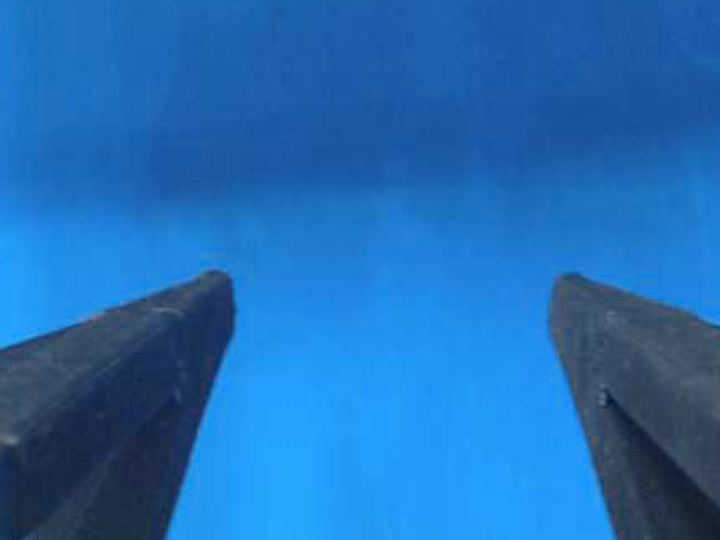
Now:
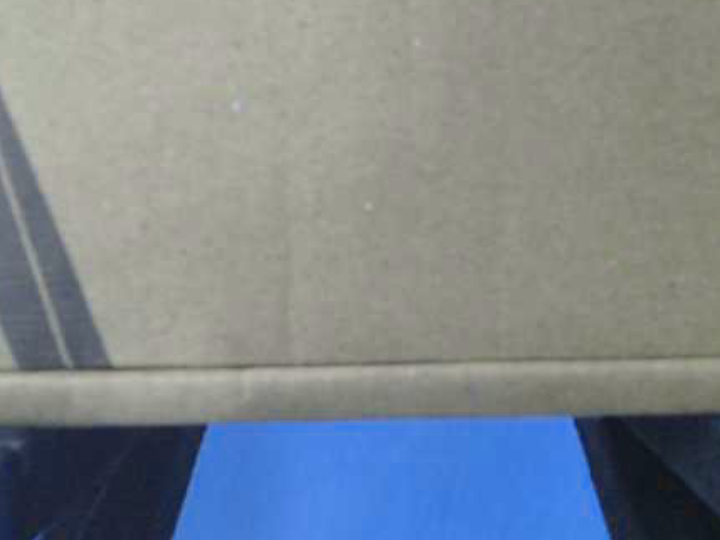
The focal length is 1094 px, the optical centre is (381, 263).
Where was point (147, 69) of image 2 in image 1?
out of view
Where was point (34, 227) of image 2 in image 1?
out of view
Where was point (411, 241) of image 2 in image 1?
out of view
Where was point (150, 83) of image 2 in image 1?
out of view
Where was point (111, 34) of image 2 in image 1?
out of view
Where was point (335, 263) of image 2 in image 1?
out of view
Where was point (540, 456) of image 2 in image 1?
[571, 228]
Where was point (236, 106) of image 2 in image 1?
out of view
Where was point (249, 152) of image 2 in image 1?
out of view
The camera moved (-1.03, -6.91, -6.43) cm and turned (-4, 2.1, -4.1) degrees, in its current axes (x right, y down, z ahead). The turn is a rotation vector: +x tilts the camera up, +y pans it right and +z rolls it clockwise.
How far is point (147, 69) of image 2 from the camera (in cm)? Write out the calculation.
Match in image 1: out of view, so can't triangulate
Estimated depth ≈ 8.1 cm
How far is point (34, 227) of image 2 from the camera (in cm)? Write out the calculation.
Match in image 1: out of view, so can't triangulate
Estimated depth ≈ 8.7 cm
